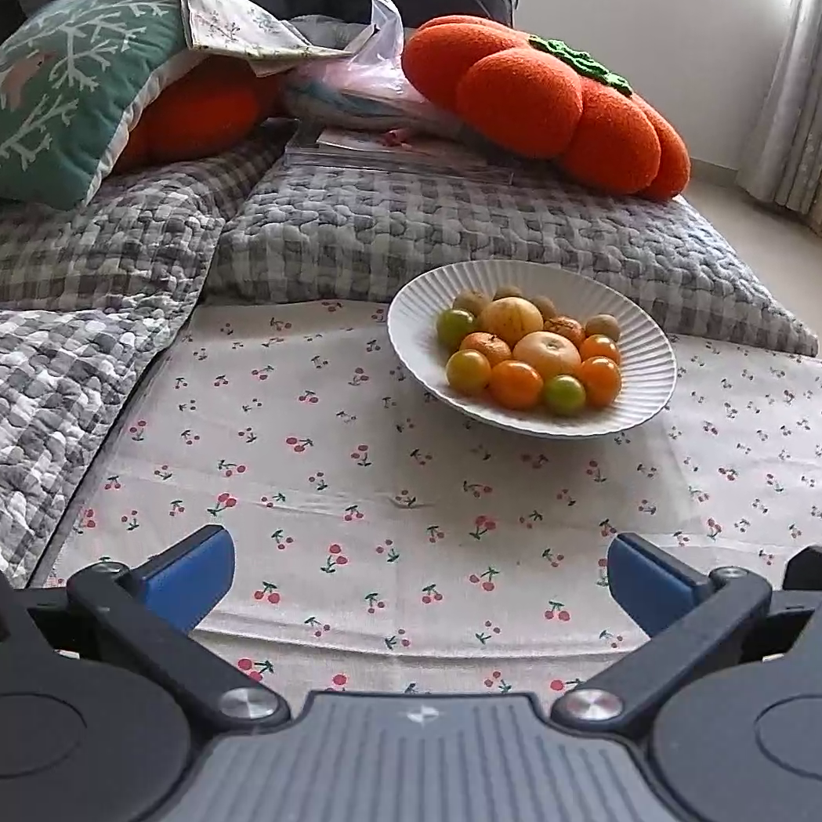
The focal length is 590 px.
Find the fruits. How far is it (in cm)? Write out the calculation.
Pixel: (530, 353)
Opposite edges: (523, 337), (573, 372)
Size in the image = sqrt((573 - 523)**2 + (372 - 337)**2) = 61 px
Physical size ~ 4.3 cm
Distance from the camera = focal length * physical size / size in the image = 590 * 4.3 / 61 = 41.6 cm
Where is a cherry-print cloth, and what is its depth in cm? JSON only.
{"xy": [360, 490], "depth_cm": 34.5}
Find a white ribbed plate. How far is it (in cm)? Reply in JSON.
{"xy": [430, 310], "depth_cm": 44.1}
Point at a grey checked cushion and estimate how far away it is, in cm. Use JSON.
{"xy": [439, 231], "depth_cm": 48.9}
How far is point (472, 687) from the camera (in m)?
0.26
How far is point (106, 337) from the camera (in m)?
0.36
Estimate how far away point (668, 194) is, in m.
0.61
